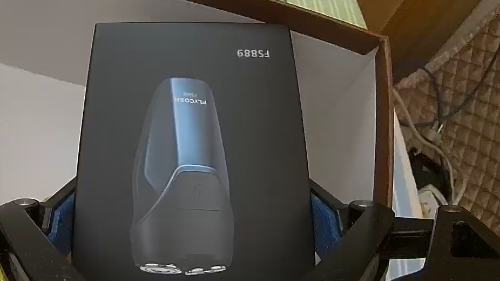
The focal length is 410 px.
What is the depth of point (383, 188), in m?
0.127
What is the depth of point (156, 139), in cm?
12.2
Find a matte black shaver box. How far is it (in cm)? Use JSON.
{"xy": [193, 196], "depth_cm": 11.4}
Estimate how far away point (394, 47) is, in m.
0.763
